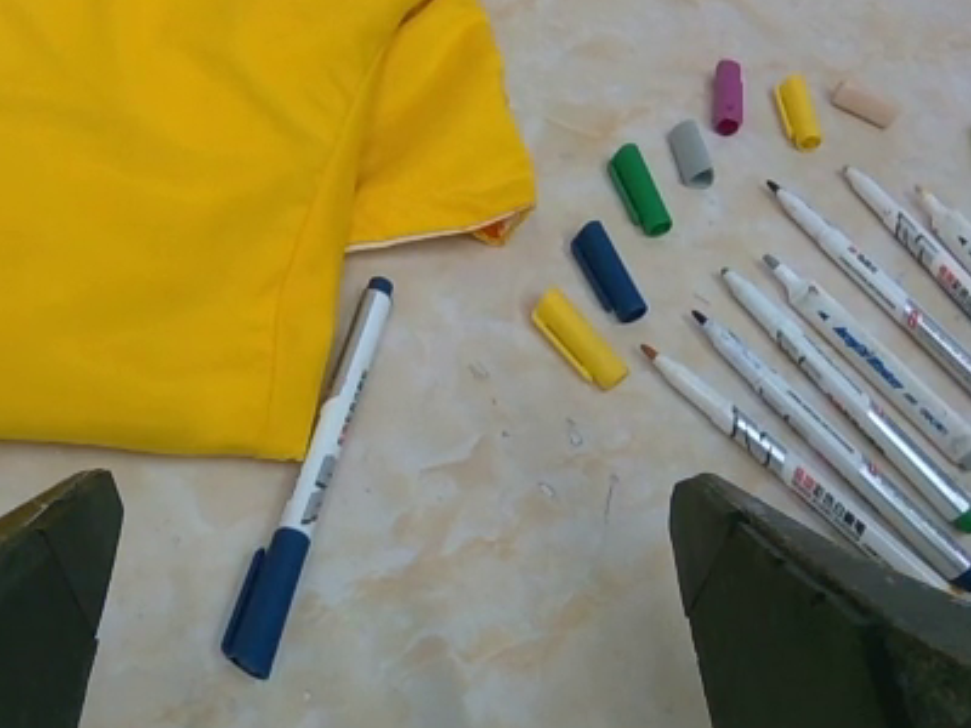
Compute the distance along the gripper's forward axis from the finger tips to the navy-capped pen. Measure in inches. A rough figure will do. 3 in
I need the distance from the fingertips to the uncapped pens. Measure in inches. A rough figure will do. 11 in
How far laterally do the gripper fingers have to travel to be aligned with the loose caps? Measure in inches. A rough figure will do. right 4 in
How far forward of the tool tip is the yellow T-shirt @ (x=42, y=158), along the tool axis? Measure in inches. A rough figure will do. 5 in
How far should I advance the hand so its fingertips are level with the loose caps? Measure in inches. A rough figure will do. 9 in
Should you shift left or right to be lined up with the navy-capped pen? left
left/right distance from the fingertips to the yellow T-shirt
Measure in inches. A rough figure will do. left 4 in
